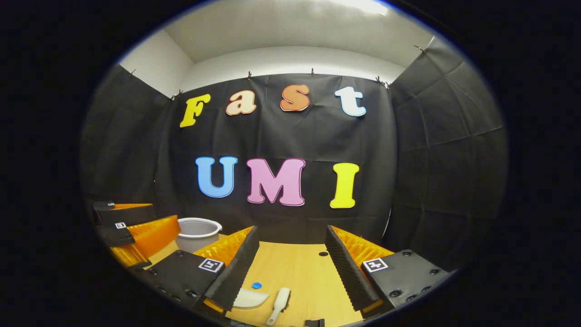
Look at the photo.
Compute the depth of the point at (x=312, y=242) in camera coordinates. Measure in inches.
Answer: Approx. 35.8 in
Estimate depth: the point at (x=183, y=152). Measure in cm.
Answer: Approx. 101.7 cm
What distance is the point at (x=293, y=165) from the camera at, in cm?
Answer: Approx. 92.1 cm
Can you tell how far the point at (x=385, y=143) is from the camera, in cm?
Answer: Approx. 80.8 cm
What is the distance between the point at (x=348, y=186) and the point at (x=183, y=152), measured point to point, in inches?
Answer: Approx. 52.9 in
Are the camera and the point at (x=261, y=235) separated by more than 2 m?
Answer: Nope
